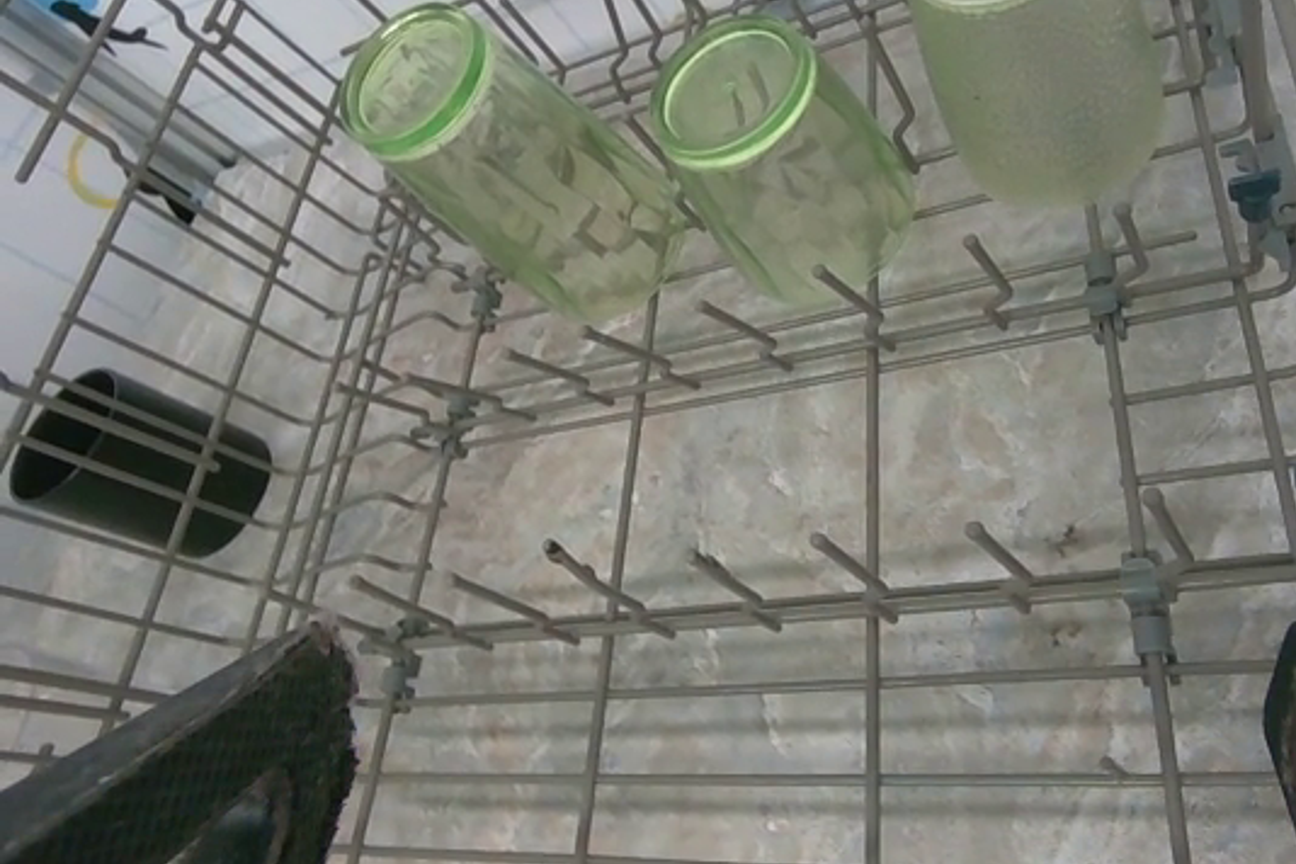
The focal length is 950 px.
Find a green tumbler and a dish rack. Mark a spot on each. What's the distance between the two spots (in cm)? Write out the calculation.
Green tumbler: at (510, 161), depth ≈ 34.8 cm
Dish rack: at (697, 523), depth ≈ 41.0 cm
Gap in the image plane ≈ 15.8 cm
Depth gap = 41.0 - 34.8 = 6.2 cm
Total distance = sqrt(gap in the image plane^2 + depth gap^2) = sqrt(15.8^2 + 6.2^2) = 17.0 cm
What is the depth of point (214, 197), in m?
0.791
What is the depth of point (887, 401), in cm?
39.8
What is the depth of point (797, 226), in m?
0.353
